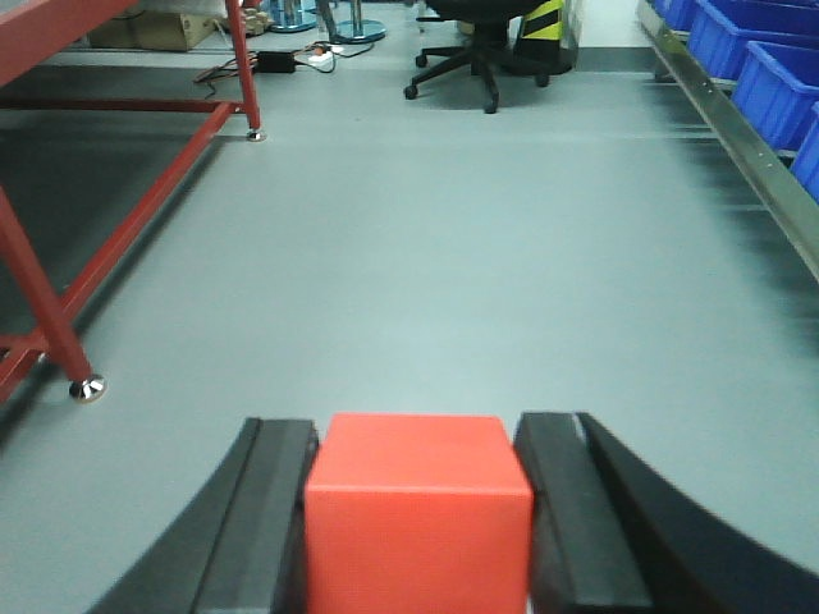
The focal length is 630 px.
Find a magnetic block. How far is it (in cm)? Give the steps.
Location: (419, 512)
Edge pixels: (305, 513), (531, 513)
Span in the image = 531 - 305 = 226 px
Real span ≈ 3.5 cm
Distance = focal length * real span / span in the image = 630 * 3.5 / 226 = 9.8 cm
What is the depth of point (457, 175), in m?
2.194
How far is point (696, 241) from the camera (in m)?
1.834
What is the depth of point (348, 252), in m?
1.867
